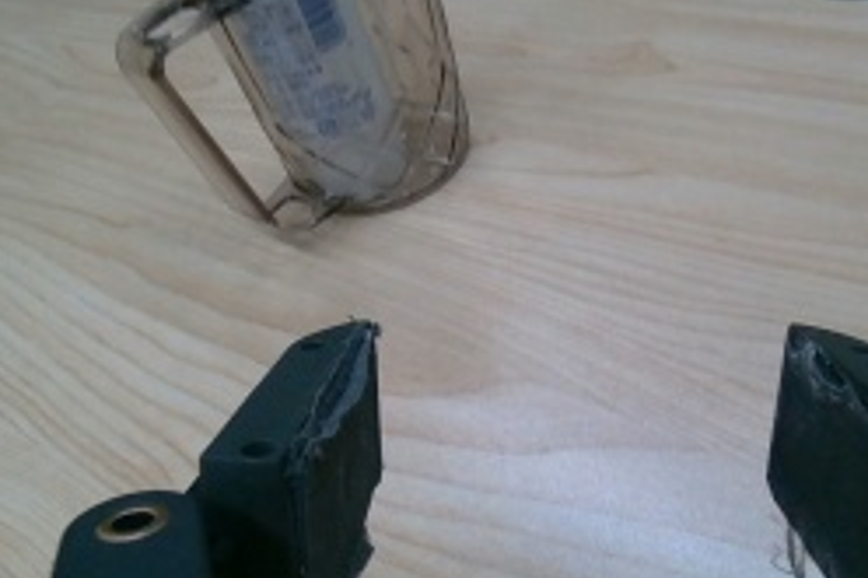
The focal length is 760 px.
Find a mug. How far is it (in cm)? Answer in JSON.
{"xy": [313, 5], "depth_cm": 21.5}
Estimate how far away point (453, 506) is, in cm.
19.4
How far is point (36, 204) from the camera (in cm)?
32.8
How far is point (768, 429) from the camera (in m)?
0.191
